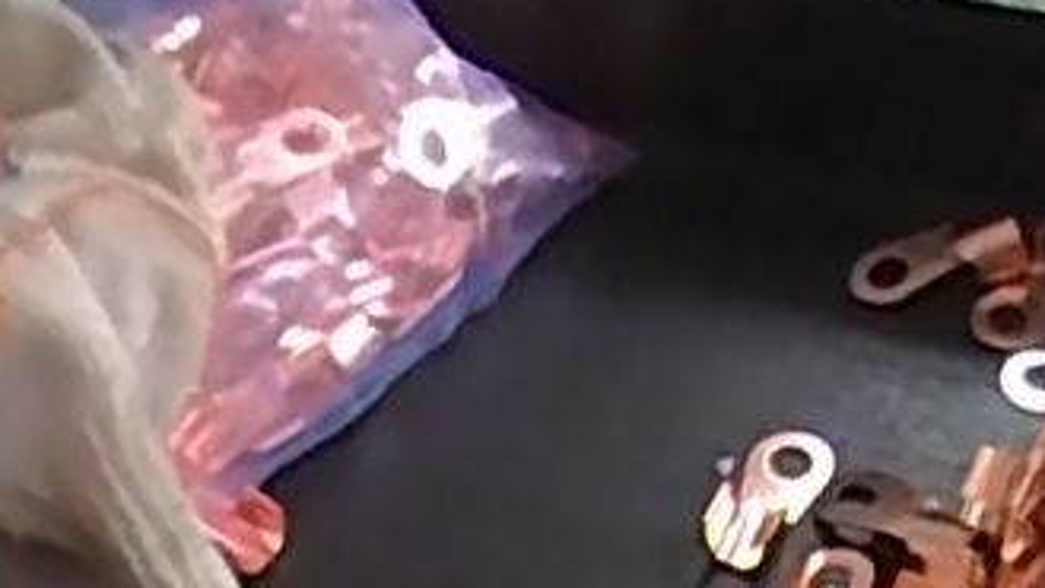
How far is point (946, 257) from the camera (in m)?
0.50
